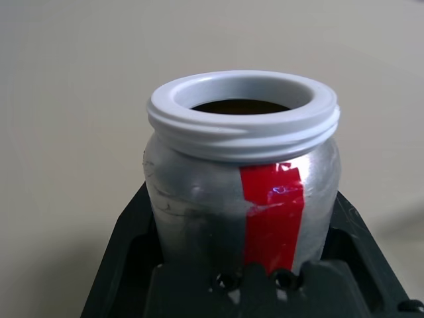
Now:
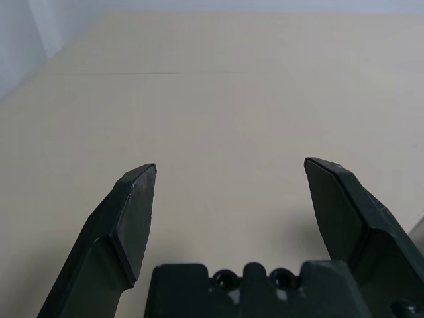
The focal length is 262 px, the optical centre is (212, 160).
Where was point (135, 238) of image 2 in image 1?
on the gripper
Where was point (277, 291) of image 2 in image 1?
on the gripper
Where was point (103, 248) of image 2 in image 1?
on the gripper
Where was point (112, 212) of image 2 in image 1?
on the gripper
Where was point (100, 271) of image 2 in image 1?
on the gripper
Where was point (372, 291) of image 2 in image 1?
on the gripper
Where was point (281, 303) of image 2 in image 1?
on the gripper
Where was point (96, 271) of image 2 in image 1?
on the gripper
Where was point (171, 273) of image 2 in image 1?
on the gripper
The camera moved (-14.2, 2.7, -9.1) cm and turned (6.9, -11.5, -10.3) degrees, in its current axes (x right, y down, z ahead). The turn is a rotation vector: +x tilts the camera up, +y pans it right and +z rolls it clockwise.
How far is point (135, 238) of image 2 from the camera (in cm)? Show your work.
Same point in image 1: it moves with the camera, so can't triangulate
Estimated depth: about 9.3 cm
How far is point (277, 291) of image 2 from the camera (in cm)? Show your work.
Same point in image 1: it moves with the camera, so can't triangulate
Estimated depth: about 5.6 cm
